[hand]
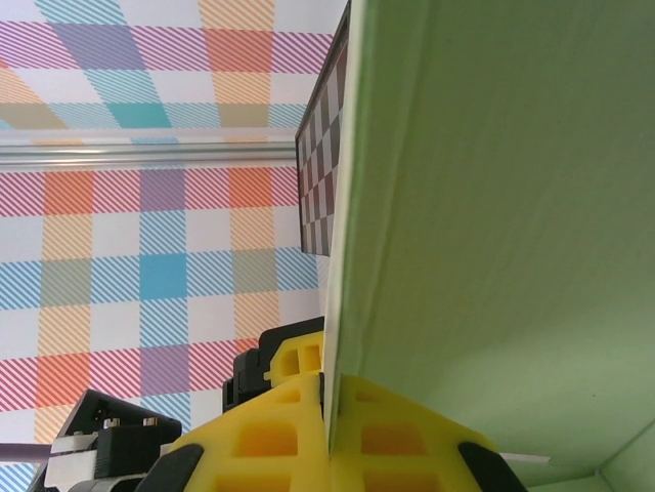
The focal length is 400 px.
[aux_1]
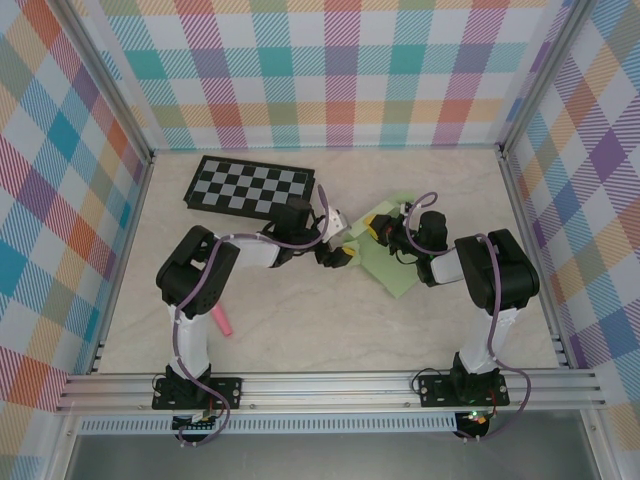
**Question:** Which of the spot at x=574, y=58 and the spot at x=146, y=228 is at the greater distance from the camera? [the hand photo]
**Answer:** Farther: the spot at x=146, y=228

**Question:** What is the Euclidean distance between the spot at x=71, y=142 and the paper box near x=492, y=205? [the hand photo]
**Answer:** Roughly 87.0 centimeters.

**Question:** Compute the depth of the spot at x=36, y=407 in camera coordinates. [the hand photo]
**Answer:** 70.2 centimeters from the camera.

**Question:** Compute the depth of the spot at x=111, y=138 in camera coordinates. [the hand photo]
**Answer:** Maybe 75.8 centimeters.

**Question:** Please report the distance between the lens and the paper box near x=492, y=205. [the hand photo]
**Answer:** Somewhere near 8.4 centimeters.

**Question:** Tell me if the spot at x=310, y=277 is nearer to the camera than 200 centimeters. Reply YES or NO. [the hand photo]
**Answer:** YES

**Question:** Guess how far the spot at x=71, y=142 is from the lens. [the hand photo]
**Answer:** Depth: 75.9 centimeters.

